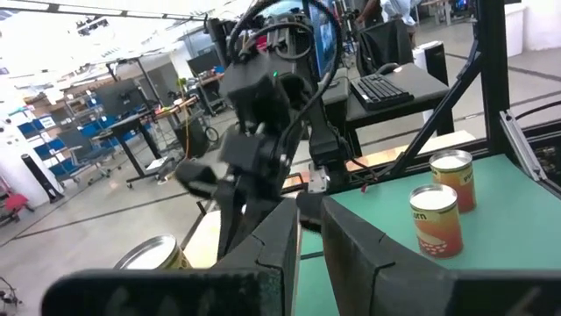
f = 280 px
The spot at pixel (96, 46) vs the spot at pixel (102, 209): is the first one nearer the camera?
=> no
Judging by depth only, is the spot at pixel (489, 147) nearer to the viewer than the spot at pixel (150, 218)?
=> yes
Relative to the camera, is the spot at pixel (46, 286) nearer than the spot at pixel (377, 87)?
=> no
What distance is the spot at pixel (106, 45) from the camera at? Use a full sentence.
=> The distance between the camera and the spot at pixel (106, 45) comes out to 483 centimeters.
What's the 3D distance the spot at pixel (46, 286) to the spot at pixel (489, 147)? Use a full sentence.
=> distance from the spot at pixel (46, 286) to the spot at pixel (489, 147) is roughly 342 centimeters
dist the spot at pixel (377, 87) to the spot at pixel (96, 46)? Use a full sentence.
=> The distance separating the spot at pixel (377, 87) and the spot at pixel (96, 46) is roughly 537 centimeters.
